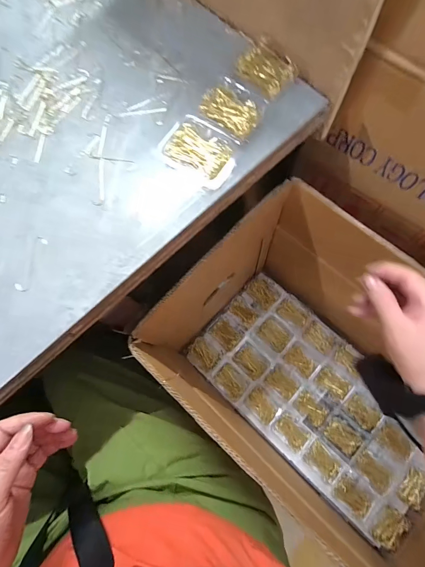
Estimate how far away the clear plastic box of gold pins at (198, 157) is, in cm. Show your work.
Opposite edges: (168, 132), (230, 174)
Actual size ≈ 8.7 cm
Size in the image = √((230 - 168)² + (174 - 132)²) = 75 px
Focal length ≈ 320 px
Distance from the camera = focal length × actual size / size in the image = 320 × 8.7 / 75 = 37.1 cm
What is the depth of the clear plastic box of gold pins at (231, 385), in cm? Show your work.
Opposite edges: (217, 370), (243, 394)
Actual size ≈ 8.0 cm
Size in the image = √((243 - 217)² + (394 - 370)²) = 35 px
Distance from the camera = focal length × actual size / size in the image = 320 × 8.0 / 35 = 73.1 cm
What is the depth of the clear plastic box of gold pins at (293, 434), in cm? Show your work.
Opposite edges: (277, 419), (305, 445)
Actual size ≈ 8.6 cm
Size in the image = √((305 - 277)² + (445 - 419)²) = 38 px
Distance from the camera = focal length × actual size / size in the image = 320 × 8.6 / 38 = 72.4 cm
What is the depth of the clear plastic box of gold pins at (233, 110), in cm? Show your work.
Opposite edges: (208, 91), (257, 126)
Actual size ≈ 7.2 cm
Size in the image = √((257 - 208)² + (126 - 91)²) = 60 px
Distance from the camera = focal length × actual size / size in the image = 320 × 7.2 / 60 = 38.4 cm
